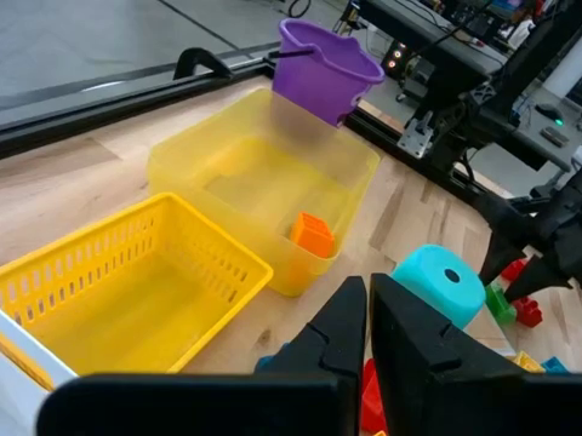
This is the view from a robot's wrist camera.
**Question:** Would you say the spot at pixel (83, 187) lies more than 7.6 inches from where the camera is? Answer yes or no.
**Answer:** yes

**Question:** Quick one: depth of the spot at pixel (572, 103)? Measure in inches. Round it.
**Answer:** 153

**Question:** The spot at pixel (325, 172) farther than the spot at pixel (367, 282) by? Measure in inches. Round it.
**Answer:** 5

**Question:** camera to the spot at pixel (426, 155) distance pls
Measure in inches. Round it.
**Answer:** 28

**Question:** i need the depth for the spot at pixel (38, 305)
Measure in inches. Round it.
**Answer:** 11

**Question:** Estimate the distance between the camera and the spot at pixel (46, 391). Measure in inches. Round it.
**Answer:** 8

